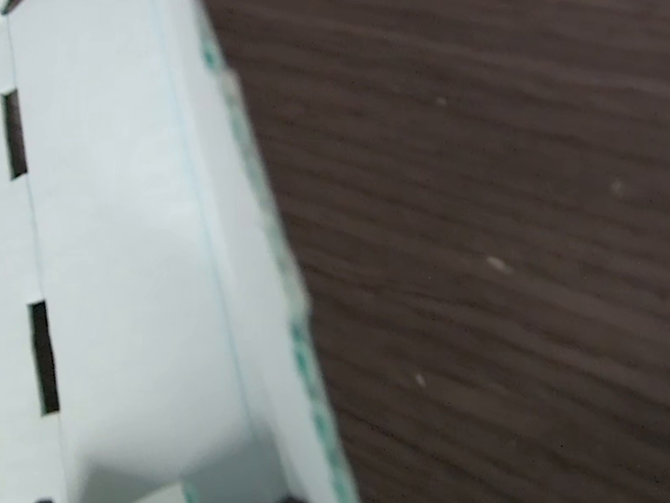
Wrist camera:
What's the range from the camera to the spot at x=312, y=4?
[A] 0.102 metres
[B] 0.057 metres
A
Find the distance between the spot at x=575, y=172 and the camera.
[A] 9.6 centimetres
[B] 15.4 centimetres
A
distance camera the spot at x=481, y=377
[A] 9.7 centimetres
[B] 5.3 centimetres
A
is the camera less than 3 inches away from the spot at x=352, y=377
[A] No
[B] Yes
A
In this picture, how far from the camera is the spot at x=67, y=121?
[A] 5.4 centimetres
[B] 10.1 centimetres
B
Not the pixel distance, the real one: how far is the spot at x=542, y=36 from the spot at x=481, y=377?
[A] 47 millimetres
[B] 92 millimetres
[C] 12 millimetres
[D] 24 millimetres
A
